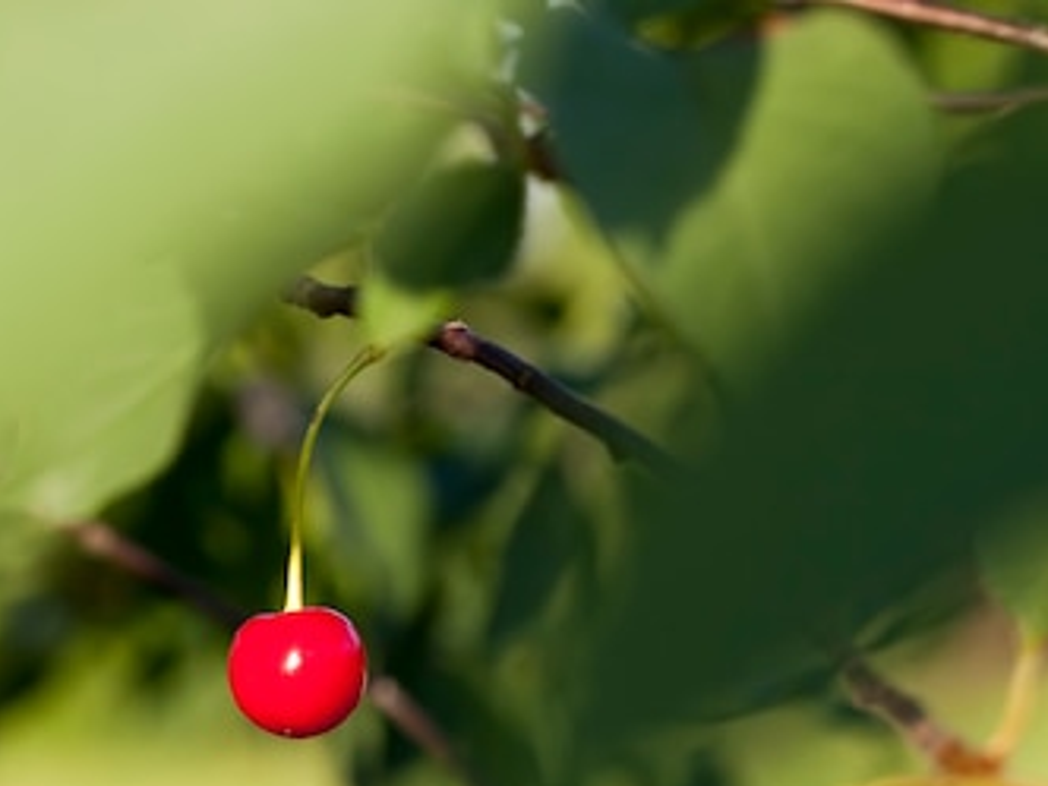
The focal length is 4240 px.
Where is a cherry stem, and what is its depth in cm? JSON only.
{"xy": [304, 468], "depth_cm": 51.3}
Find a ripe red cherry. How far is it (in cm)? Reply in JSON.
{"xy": [295, 670], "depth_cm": 56.1}
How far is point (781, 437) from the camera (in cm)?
24.4
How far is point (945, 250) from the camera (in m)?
0.244
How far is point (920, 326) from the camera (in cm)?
24.4
